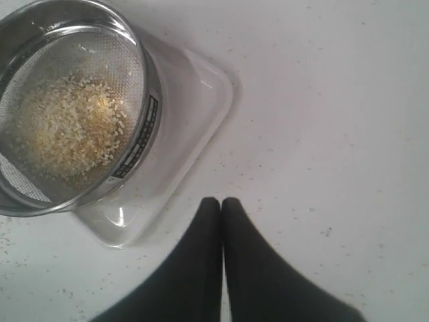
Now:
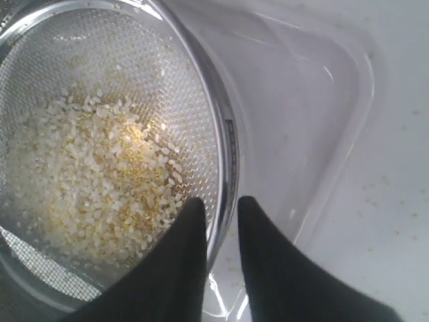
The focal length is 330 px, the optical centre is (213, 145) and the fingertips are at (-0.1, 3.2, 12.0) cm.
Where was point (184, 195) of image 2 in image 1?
[121, 142]
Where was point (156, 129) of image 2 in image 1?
[116, 103]
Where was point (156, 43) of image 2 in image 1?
[131, 58]
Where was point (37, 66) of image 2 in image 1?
[59, 56]
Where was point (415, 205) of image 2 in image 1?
[243, 169]
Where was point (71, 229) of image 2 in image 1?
[47, 147]
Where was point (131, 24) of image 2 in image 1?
[121, 46]
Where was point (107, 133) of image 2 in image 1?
[88, 98]
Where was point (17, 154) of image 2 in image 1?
[27, 102]
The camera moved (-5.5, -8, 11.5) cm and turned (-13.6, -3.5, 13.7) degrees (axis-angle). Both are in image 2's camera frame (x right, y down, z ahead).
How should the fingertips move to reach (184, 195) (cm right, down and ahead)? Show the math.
In image 1: (121, 142)
Lens distortion: small
Corrected for the turn = (121, 142) rotated by (13.6, 3.5, -13.7) degrees = (133, 83)
Shift in y = 83 - 195 = -112 px
Pixels from centre = 83 - 145 = -62 px
Depth = (focal length × move down - pixels from centre × move ahead) / shift = (330 × (-8) - (-62) × 11.5) / (-112) = (-2640 - (-713)) / (-112) = -1927 / (-112) = 17.2 cm
Right of the camera = (x - centre x) × depth / focal length = (184 - 213) × 17.2 / 330 = -1.5 cm
Down from the camera = (y - centre y) × depth / focal length = (195 - 145) × 17.2 / 330 = 2.6 cm
Offset = (right, down, depth) - fingertips = (-1.5, 2.6, 17.2) - (-0.1, 3.2, 12.0) = (-1.4, -0.6, 5.2) cm
Would closing now pinch that exact spot? no
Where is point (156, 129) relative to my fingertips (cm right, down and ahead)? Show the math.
In image 1: (116, 103)
Lens distortion: small
Corrected for the turn = (116, 103) rotated by (13.6, 3.5, -13.7) degrees = (116, 45)
Shift in y = 45 - 129 = -84 px
Pixels from centre = 45 - 145 = -100 px
Depth = (focal length × move down - pixels from centre × move ahead) / shift = (330 × (-8) - (-100) × 11.5) / (-84) = (-2640 - (-1150)) / (-84) = -1490 / (-84) = 17.7 cm
Right of the camera = (x - centre x) × depth / focal length = (156 - 213) × 17.7 / 330 = -3.1 cm
Down from the camera = (y - centre y) × depth / focal length = (129 - 145) × 17.7 / 330 = -0.9 cm
Offset = (right, down, depth) - fingertips = (-3.1, -0.9, 17.7) - (-0.1, 3.2, 12.0) = (-3.0, -4.1, 5.7) cm
Would closing now pinch that exact spot? no
